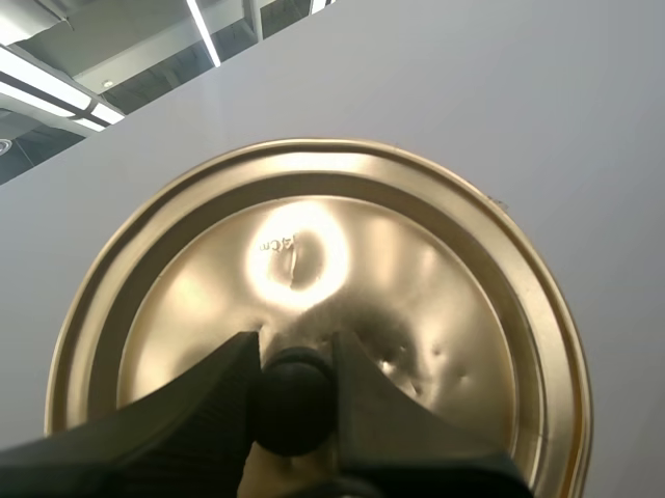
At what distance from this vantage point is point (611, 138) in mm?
384

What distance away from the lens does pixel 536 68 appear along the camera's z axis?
41.5 cm

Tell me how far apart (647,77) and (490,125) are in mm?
168

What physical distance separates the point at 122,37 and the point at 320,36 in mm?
1196

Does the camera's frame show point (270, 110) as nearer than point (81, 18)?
Yes

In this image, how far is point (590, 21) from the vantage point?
431mm

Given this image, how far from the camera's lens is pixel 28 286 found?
15.30 inches

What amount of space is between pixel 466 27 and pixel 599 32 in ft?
0.454

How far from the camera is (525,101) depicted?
0.404 m

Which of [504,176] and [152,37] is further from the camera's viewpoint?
[152,37]

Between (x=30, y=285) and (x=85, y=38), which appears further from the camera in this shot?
(x=85, y=38)

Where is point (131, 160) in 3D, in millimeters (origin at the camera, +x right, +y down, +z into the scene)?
(-219, -92, 422)

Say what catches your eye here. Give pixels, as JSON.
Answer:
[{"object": "lid", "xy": [344, 259]}]

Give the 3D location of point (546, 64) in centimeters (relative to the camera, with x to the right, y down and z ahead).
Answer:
(21.4, -19.1, 41.6)

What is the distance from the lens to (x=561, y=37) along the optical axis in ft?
1.400

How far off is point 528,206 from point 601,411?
0.221 meters

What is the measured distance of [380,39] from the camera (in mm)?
441

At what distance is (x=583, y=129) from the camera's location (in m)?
0.388
